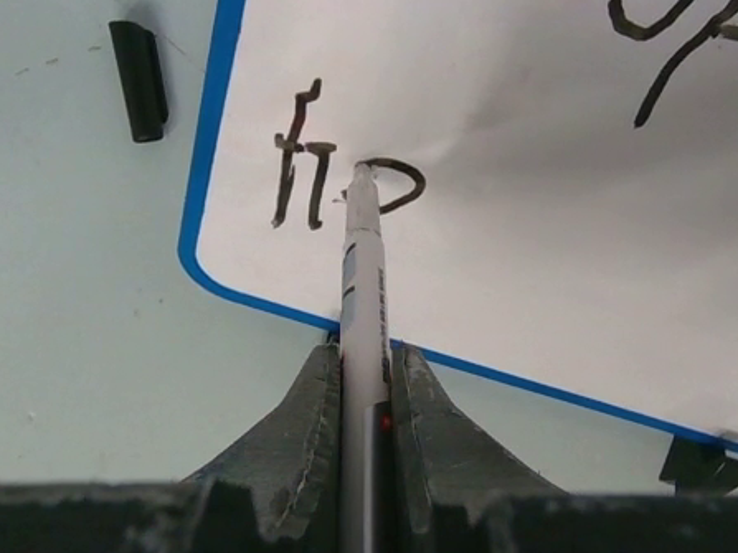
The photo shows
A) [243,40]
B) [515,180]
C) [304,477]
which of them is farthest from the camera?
[515,180]

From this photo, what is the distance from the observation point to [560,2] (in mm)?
147

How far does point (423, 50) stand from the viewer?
0.16 metres

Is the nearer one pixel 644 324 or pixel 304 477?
pixel 304 477

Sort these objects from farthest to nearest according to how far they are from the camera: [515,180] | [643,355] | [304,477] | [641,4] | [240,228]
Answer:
[643,355] → [240,228] → [515,180] → [641,4] → [304,477]

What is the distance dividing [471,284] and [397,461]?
0.397 feet

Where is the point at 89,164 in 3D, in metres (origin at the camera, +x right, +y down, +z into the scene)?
(-0.101, -0.040, 0.256)

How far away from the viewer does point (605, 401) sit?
26.0cm

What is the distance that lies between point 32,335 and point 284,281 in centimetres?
10.0

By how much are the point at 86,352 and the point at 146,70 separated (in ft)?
0.34

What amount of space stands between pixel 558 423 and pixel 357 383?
18.3 centimetres

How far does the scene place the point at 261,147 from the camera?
0.19 metres

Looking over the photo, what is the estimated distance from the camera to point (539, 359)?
0.805 feet

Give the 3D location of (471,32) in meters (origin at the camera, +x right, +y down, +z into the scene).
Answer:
(0.022, -0.054, 0.156)

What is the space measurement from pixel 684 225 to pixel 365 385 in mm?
114

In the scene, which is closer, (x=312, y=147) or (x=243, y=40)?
(x=243, y=40)

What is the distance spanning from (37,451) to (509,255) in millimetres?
185

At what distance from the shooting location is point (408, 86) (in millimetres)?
168

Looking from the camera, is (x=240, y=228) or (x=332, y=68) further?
(x=240, y=228)

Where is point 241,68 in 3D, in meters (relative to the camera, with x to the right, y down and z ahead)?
(-0.031, -0.050, 0.172)

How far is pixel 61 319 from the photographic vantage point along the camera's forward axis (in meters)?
0.26

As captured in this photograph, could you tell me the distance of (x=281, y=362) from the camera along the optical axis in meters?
0.27

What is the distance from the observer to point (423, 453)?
9.0cm
